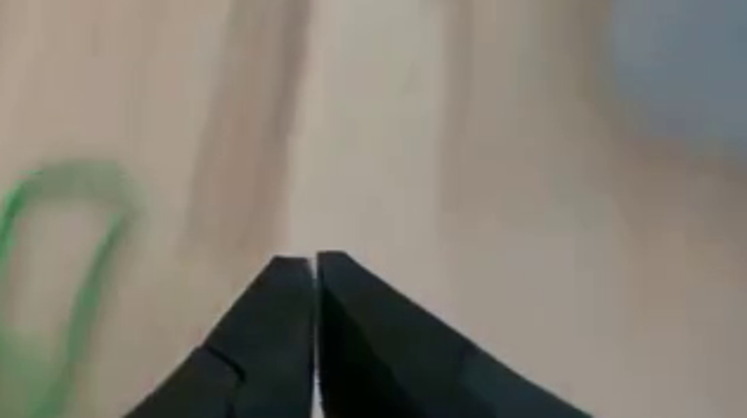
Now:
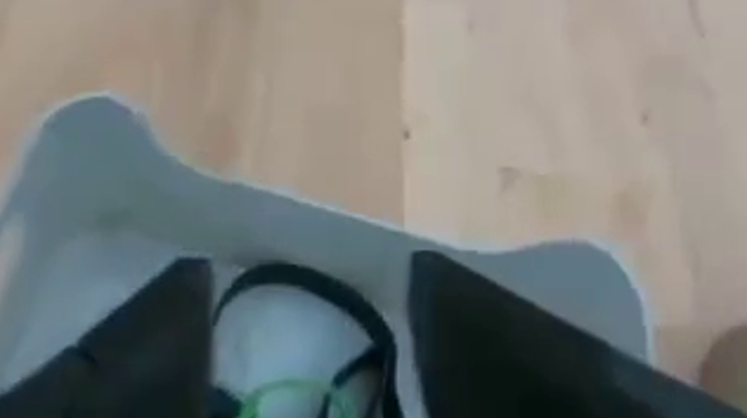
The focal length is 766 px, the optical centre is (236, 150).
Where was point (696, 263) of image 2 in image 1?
out of view
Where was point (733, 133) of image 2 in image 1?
out of view
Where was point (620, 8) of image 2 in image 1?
out of view
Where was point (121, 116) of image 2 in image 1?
out of view
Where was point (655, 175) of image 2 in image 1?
out of view
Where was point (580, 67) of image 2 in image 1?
out of view
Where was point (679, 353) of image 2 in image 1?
out of view
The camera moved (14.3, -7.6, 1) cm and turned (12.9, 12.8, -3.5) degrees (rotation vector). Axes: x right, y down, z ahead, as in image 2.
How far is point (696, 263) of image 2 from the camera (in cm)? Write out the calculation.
Same point in image 1: out of view, so can't triangulate
Estimated depth ≈ 34.7 cm
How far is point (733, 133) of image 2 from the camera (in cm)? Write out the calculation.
Same point in image 1: out of view, so can't triangulate
Estimated depth ≈ 39.7 cm
